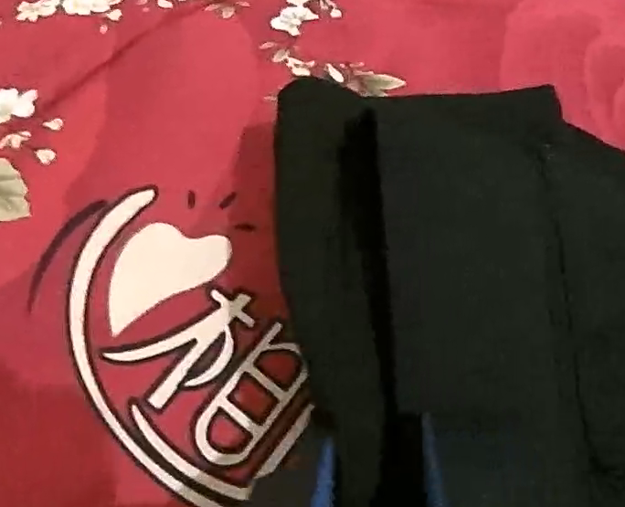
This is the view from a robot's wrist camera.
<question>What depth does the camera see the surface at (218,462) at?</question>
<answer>5.1 in</answer>
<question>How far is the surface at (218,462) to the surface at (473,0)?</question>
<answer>9.3 in</answer>
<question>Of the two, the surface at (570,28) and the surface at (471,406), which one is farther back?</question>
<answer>The surface at (570,28)</answer>
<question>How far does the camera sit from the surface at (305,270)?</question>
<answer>5.7 in</answer>
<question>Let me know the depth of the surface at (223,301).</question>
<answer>6.1 in</answer>
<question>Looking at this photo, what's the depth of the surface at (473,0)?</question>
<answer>9.9 in</answer>
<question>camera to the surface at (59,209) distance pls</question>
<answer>6.4 in</answer>
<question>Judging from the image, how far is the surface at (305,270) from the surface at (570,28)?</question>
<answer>8.4 in</answer>
